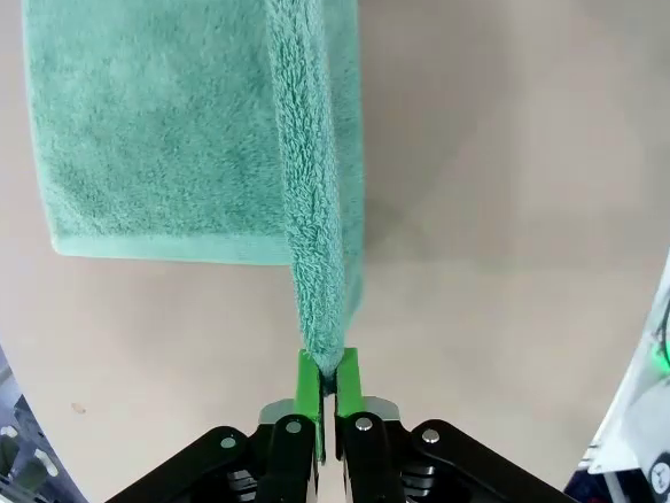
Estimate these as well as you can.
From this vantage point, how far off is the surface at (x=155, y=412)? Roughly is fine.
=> Approximately 34 centimetres.
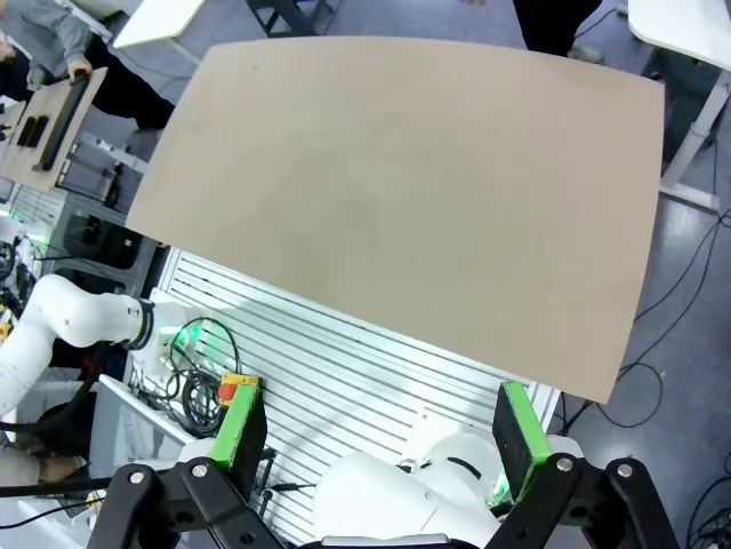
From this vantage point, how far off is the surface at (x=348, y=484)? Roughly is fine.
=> Approximately 40 centimetres.
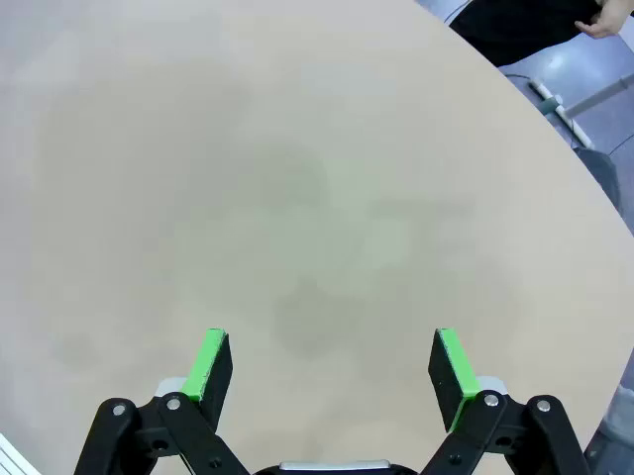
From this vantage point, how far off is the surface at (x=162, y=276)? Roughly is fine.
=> Approximately 25 centimetres.
